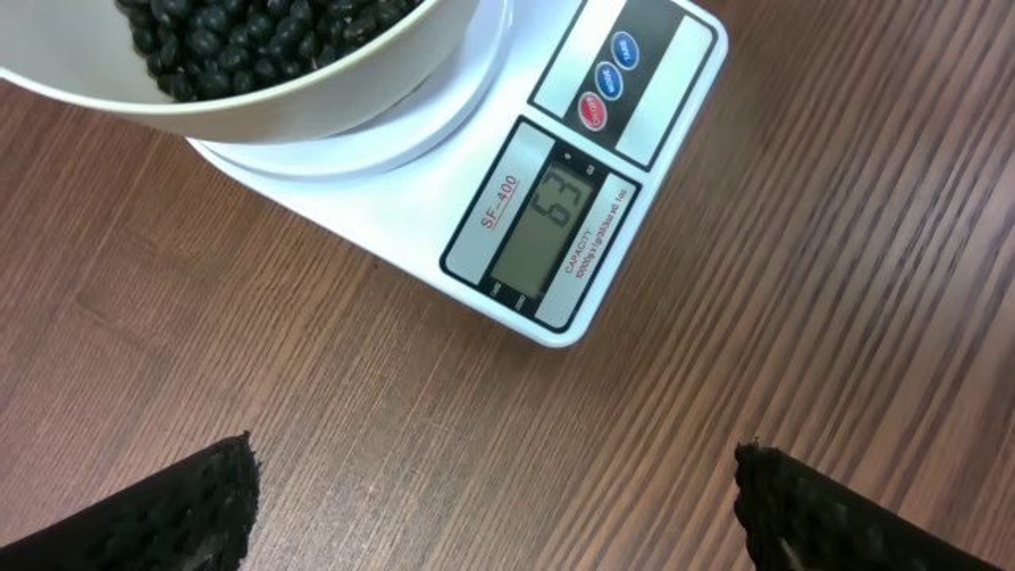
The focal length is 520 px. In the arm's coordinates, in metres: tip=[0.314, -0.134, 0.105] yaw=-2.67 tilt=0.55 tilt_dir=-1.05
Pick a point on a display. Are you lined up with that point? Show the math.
Display: pixel (552, 218)
Where the gripper would land: (514, 396)
Error right in the image ≈ 0.014 m
Error up in the image ≈ 0.070 m
Image right, in the arm's axes = (cos(yaw), sin(yaw)) = (cos(-2.67), sin(-2.67)) = (-0.891, -0.454)
Image up, in the arm's axes = (-sin(yaw), cos(yaw)) = (0.454, -0.891)
Move = error right · image right + error up · image up = 0.014 · (-0.891, -0.454) + 0.070 · (0.454, -0.891) = (0.019, -0.069) m
Target = tip + move = (0.314, -0.134) + (0.019, -0.069) = (0.333, -0.203) m
Length of the move = √(0.019² + (-0.069)²) = 0.072 m
Lined up (within 0.02 m)? 0.072 ≥ 0.02, so no
